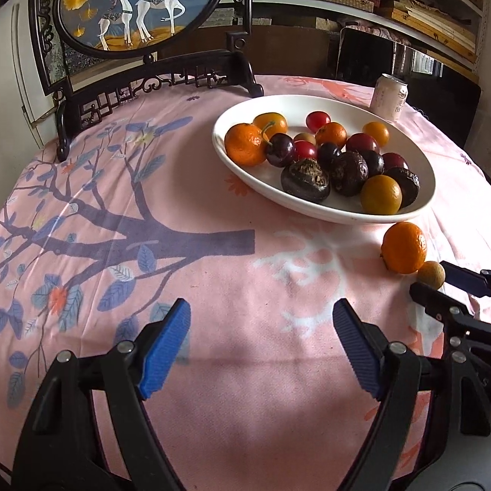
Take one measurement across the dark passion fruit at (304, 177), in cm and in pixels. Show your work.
True span: about 4.1 cm
Opposite edges: (283, 170), (330, 187)
Span in the image = sqrt((330 - 283)^2 + (187 - 170)^2) = 50 px
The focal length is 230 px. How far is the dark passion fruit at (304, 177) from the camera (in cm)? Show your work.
Depth = focal length * true span / span in the image = 230 * 4.1 / 50 = 18.9 cm
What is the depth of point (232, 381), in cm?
11.9
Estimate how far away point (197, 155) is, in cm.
23.9
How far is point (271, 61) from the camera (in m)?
0.843
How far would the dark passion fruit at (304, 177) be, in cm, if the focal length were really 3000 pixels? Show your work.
Depth = focal length * true span / span in the image = 3000 * 4.1 / 50 = 246.0 cm
